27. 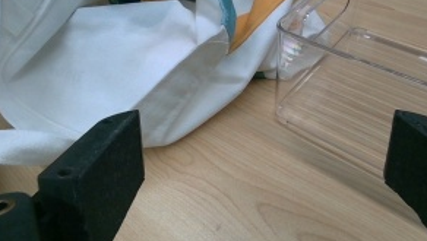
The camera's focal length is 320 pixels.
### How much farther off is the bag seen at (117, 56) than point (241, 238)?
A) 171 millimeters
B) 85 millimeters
B

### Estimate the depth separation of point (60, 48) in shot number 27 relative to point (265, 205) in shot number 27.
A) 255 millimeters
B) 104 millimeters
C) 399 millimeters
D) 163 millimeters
B

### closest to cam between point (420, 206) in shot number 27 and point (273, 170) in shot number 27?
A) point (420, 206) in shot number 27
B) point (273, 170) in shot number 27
A

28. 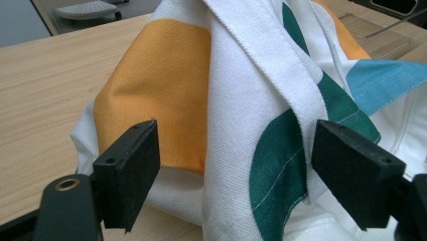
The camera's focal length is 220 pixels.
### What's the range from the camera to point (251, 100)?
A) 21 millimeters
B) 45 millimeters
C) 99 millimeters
C

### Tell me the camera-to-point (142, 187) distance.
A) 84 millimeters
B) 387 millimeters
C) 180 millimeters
A

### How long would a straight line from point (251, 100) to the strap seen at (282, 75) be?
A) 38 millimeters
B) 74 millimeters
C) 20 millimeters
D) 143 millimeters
C

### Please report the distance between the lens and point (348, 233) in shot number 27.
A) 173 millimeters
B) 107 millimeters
A

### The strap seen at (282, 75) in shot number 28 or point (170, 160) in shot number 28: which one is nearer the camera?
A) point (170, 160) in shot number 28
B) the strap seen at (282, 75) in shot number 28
B

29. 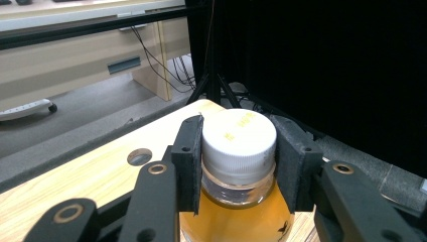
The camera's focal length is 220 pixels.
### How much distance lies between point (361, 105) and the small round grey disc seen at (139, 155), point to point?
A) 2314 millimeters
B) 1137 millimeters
B

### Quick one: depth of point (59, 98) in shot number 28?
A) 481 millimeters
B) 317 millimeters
B

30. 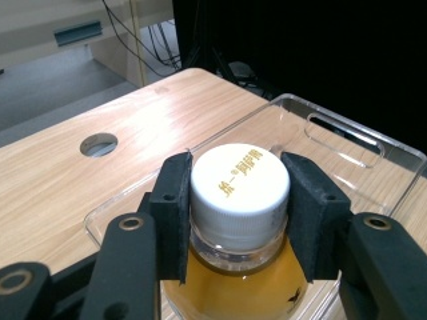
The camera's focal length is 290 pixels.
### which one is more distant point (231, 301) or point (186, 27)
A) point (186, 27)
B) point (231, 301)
A

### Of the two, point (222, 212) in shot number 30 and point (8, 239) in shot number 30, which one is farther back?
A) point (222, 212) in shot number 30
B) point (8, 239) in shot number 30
B

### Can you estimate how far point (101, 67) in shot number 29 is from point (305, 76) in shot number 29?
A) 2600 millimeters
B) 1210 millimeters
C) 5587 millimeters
B

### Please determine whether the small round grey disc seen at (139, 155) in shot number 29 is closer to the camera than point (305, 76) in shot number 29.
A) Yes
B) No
A

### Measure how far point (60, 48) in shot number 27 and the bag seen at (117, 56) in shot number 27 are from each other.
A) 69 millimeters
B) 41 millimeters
A

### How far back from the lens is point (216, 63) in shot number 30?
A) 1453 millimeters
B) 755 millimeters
A

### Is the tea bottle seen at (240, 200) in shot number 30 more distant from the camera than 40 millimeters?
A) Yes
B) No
A

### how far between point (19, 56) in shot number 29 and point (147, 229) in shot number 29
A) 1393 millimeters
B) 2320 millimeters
A

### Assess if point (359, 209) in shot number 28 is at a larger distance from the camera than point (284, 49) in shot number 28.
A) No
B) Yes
A

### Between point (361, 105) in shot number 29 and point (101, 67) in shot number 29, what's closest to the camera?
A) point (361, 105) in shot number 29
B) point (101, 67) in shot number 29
A

